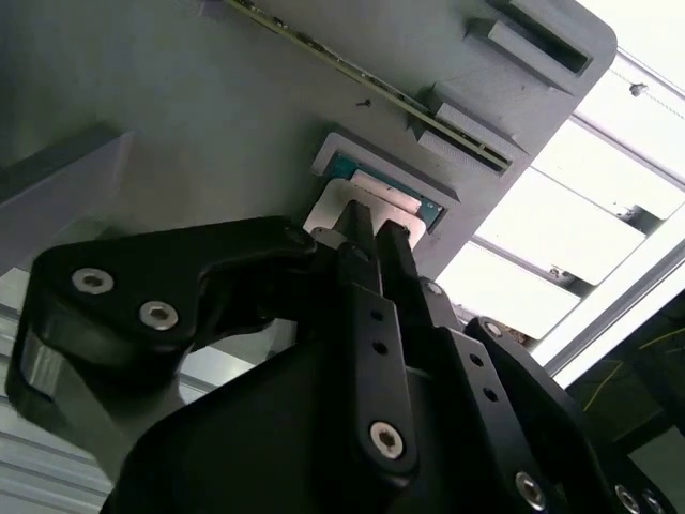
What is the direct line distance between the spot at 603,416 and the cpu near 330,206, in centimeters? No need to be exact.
About 166 cm.
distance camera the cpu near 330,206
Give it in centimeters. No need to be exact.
About 16 cm.
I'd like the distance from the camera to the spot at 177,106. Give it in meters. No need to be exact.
About 0.16 m.
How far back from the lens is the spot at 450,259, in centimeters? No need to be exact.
About 19 cm.
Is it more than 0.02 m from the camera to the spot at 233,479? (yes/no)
Yes.
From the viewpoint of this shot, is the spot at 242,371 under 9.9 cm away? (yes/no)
No.
